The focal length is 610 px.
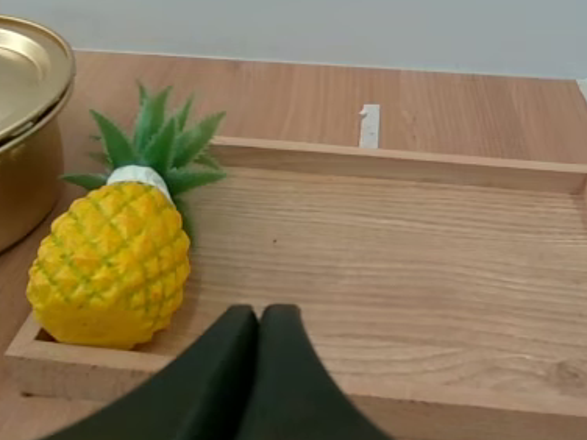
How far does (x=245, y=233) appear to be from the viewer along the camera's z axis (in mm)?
315

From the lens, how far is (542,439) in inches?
8.89

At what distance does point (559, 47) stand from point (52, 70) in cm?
35.2

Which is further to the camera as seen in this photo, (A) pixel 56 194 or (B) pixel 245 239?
(A) pixel 56 194

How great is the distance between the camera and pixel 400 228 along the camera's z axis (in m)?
0.315

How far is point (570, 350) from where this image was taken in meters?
0.256

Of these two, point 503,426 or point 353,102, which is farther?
point 353,102

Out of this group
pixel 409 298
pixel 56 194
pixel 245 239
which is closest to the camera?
pixel 409 298

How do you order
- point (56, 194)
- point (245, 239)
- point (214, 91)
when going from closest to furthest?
point (245, 239)
point (56, 194)
point (214, 91)

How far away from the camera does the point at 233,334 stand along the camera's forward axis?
4.02 inches

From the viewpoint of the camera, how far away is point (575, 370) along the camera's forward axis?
0.248 meters

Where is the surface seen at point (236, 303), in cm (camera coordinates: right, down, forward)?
(-2.5, 3.7, 28.0)

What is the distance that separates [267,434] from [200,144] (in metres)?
0.239

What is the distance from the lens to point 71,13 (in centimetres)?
48.1

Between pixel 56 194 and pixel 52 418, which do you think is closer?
pixel 52 418

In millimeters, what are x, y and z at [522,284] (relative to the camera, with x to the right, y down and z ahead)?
(108, 31, 284)

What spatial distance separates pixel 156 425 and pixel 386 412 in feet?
0.571

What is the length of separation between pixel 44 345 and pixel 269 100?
0.805 feet

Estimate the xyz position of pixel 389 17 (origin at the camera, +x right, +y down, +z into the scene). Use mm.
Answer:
(72, -152, 443)

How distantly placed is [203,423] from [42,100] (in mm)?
256

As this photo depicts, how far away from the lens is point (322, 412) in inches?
3.03

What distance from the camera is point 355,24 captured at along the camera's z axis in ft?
1.480

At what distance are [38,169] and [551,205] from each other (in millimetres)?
271
